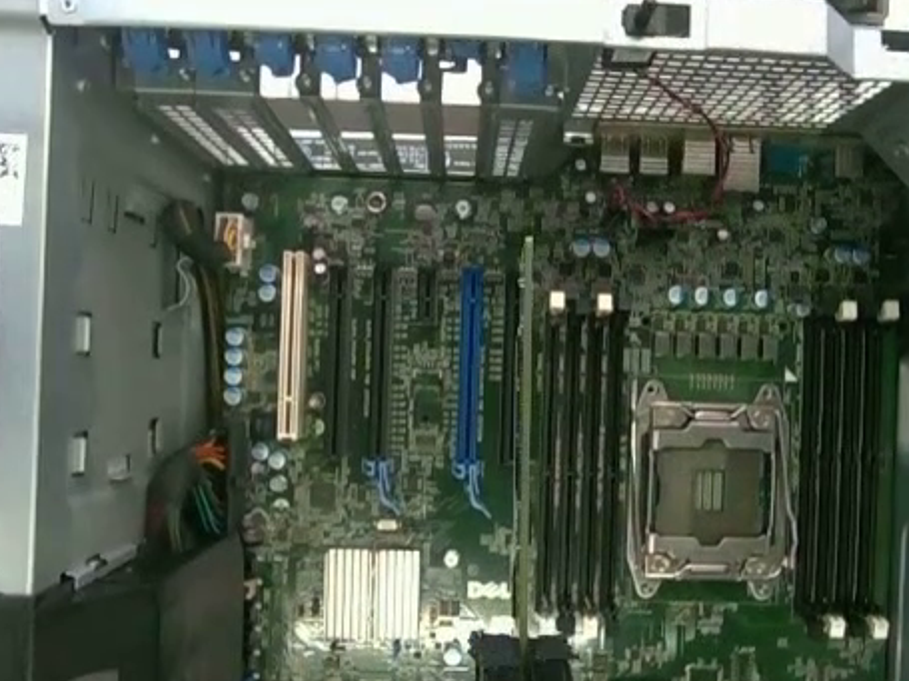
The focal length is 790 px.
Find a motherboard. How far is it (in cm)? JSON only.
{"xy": [578, 408], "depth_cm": 37.2}
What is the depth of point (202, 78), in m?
0.26
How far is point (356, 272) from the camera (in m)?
0.37
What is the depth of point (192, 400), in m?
0.35
